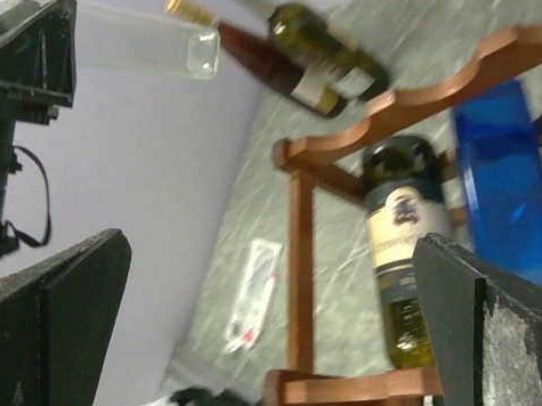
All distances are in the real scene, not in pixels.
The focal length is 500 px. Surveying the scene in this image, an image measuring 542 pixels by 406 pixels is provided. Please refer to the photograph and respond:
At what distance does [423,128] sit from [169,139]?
1.585 feet

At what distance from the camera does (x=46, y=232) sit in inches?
32.22

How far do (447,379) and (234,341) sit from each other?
30.02 inches

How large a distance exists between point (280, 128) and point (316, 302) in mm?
364

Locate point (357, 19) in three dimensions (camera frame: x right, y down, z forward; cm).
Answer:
(15.5, -32.7, 86.5)

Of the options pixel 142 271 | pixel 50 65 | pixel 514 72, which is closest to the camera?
pixel 514 72

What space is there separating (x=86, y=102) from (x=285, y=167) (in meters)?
0.528

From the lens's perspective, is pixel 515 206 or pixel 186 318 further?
pixel 186 318

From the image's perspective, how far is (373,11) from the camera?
0.839 metres

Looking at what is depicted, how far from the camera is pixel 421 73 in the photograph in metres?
0.711

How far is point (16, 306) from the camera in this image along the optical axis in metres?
0.093

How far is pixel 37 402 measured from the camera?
0.101 m

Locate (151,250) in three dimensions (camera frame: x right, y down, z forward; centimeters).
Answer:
(-22.1, 8.7, 92.9)

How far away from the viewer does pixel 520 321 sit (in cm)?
8.1

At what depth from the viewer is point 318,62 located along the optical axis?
688 mm

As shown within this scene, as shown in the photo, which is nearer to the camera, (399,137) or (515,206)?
(515,206)

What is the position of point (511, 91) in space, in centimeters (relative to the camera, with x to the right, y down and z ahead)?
(19.2, -8.9, 38.3)

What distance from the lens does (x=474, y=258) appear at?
4.57 inches

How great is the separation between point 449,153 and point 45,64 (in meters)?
0.347

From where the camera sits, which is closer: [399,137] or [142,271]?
[399,137]

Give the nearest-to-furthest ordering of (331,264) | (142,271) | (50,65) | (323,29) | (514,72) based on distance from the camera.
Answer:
1. (514,72)
2. (50,65)
3. (323,29)
4. (331,264)
5. (142,271)

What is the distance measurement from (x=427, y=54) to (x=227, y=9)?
46.7cm

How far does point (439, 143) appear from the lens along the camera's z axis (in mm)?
648
